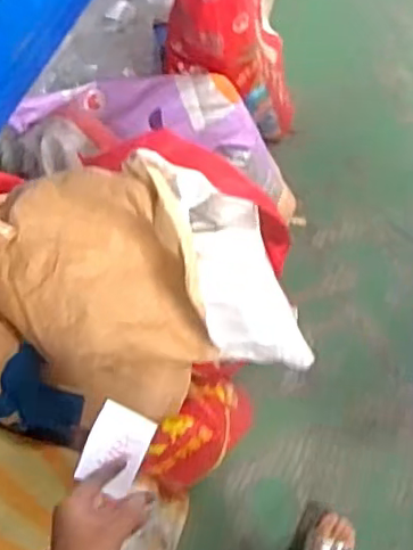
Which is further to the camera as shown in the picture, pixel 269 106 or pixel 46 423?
pixel 269 106

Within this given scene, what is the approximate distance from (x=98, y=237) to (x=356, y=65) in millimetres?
1209

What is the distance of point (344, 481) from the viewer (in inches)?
57.38

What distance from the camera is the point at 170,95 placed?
137.9 centimetres

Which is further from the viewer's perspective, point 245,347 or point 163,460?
point 163,460

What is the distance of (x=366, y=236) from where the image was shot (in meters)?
1.638

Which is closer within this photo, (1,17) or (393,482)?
(1,17)

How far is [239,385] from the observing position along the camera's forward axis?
144.7 centimetres

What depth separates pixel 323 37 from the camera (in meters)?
1.879

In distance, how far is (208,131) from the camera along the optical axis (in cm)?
133.5

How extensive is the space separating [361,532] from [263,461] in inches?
10.02

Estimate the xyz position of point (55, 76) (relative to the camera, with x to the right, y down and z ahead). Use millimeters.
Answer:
(-317, -413, 1459)

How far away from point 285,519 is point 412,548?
0.271 meters

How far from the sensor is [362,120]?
1785 millimetres

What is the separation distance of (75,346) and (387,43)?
1356 millimetres

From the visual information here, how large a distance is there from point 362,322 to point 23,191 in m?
0.870

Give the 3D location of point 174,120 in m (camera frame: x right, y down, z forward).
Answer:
(-0.062, -0.298, 1.351)

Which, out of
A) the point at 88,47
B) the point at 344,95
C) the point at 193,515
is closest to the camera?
the point at 193,515

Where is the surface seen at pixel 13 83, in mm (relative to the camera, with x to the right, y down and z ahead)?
(-304, -299, 1091)

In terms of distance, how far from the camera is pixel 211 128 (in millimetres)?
1337

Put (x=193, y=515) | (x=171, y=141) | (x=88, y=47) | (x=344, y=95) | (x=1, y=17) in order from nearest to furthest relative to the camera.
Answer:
(x=171, y=141)
(x=1, y=17)
(x=193, y=515)
(x=88, y=47)
(x=344, y=95)

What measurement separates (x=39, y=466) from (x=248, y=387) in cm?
59.3

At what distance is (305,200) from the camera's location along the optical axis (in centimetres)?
173.2
